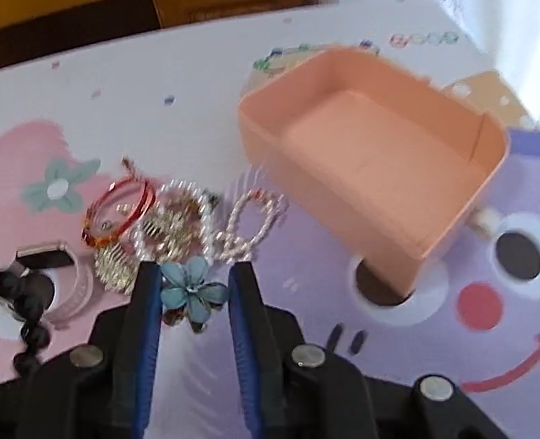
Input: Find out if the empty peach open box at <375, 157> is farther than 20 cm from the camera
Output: yes
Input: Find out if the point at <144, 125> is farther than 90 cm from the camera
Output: no
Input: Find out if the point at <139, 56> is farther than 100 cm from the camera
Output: no
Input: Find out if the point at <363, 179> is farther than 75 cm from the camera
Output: no
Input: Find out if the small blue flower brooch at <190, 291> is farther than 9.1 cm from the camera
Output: yes
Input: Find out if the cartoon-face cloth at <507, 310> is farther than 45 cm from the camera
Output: no
